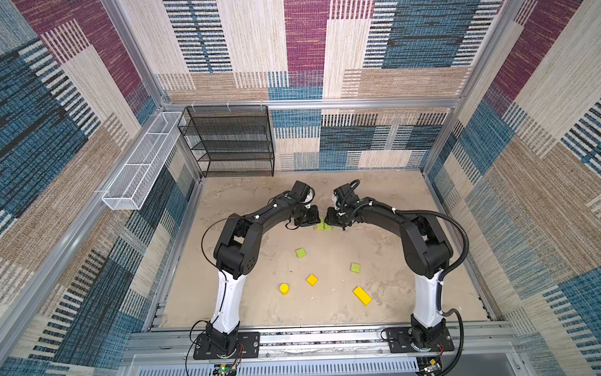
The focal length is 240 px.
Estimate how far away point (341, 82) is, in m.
0.91
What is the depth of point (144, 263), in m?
0.85
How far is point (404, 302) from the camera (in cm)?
82.8
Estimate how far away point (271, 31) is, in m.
0.77
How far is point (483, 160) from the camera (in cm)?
86.6
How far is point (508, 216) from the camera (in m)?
0.77
